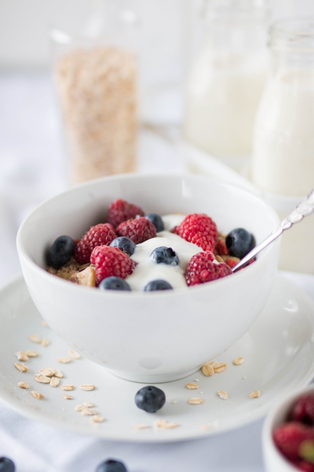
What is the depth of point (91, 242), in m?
0.541
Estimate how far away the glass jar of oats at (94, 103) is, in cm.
76.5
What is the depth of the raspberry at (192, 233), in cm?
54.3
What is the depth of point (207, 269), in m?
0.497
